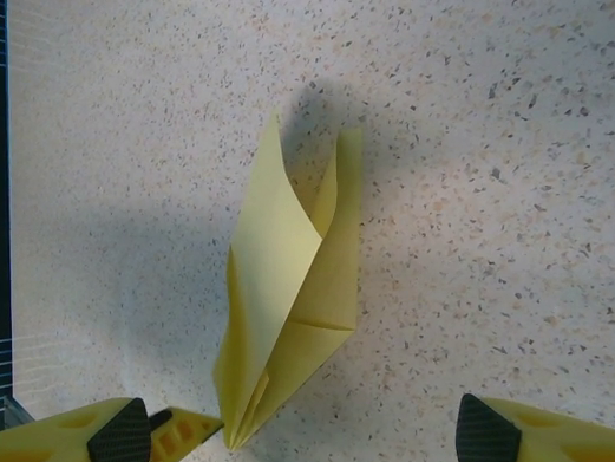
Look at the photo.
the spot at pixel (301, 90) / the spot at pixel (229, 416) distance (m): 0.193
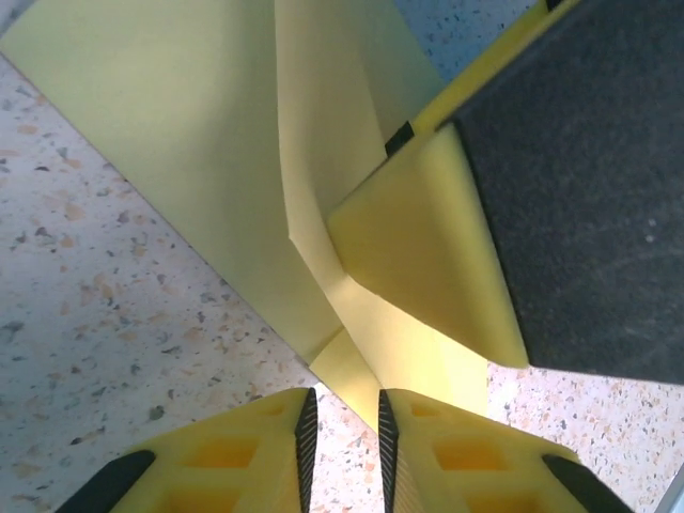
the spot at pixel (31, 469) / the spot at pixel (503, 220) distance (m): 0.110
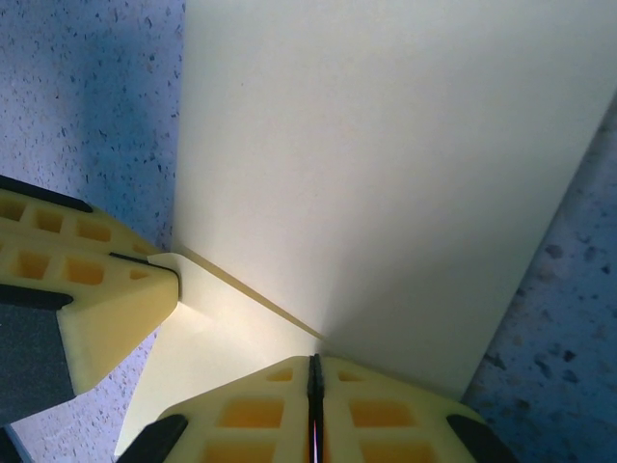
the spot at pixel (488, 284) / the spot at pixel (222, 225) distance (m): 0.074
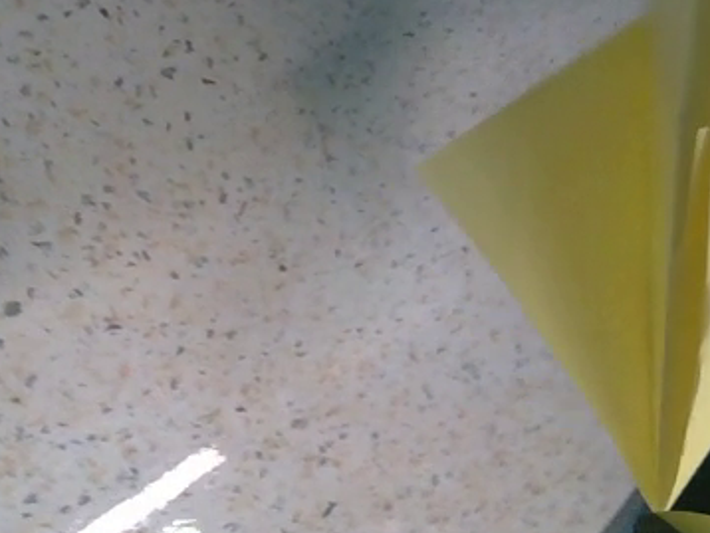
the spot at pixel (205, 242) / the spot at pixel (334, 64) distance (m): 0.073
